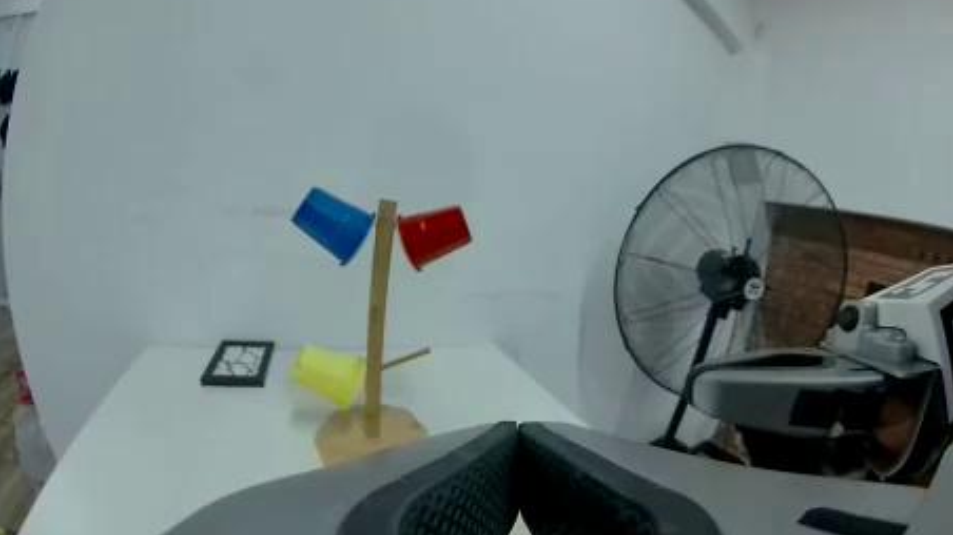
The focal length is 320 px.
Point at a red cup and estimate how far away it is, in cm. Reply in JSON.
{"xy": [433, 234], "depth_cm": 36.0}
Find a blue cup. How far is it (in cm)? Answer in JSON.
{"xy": [325, 220], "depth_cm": 31.1}
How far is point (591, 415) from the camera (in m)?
1.165
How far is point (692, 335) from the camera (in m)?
0.948
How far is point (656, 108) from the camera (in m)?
0.992
